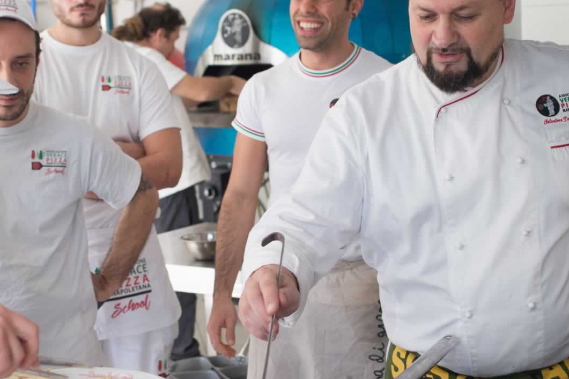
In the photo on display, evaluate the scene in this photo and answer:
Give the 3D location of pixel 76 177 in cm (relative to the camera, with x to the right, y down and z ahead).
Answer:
(-58, -3, 259)

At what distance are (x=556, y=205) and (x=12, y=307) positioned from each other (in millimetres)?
1397

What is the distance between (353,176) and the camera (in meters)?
1.99

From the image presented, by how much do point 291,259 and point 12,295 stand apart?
982mm

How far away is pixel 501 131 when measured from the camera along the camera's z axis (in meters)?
1.97

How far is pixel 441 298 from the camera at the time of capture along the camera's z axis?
6.40 feet

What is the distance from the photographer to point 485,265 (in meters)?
1.91

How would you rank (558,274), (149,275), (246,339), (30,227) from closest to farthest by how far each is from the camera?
(558,274) → (30,227) → (149,275) → (246,339)

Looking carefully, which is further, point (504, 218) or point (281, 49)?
point (281, 49)

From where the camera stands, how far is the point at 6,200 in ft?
7.95

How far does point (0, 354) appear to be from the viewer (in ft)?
3.85

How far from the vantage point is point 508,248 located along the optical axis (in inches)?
75.4

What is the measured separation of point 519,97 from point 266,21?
3885 mm

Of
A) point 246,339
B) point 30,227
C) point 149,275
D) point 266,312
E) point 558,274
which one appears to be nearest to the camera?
point 266,312

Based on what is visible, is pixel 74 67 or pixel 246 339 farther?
pixel 246 339

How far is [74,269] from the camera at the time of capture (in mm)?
2571

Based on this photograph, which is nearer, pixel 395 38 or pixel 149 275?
pixel 149 275

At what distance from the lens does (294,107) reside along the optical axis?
9.49 ft

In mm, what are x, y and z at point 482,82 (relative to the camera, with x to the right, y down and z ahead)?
(425, -229, 2006)

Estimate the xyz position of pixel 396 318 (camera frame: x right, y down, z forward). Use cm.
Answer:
(24, 28, 202)

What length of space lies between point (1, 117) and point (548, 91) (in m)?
1.37

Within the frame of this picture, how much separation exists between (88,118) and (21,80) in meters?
0.64

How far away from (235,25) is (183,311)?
1950mm
